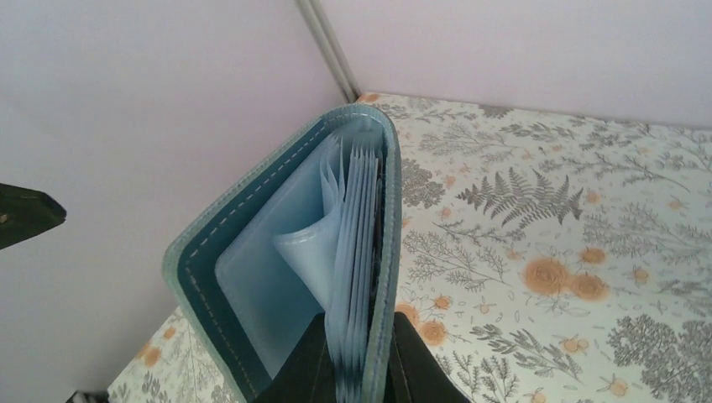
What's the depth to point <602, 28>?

42.2 cm

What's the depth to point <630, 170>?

44.1 cm

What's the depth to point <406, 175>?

58.3 cm

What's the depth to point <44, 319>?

49.7 cm

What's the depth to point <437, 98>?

67.5 cm

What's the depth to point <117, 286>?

55.3 cm

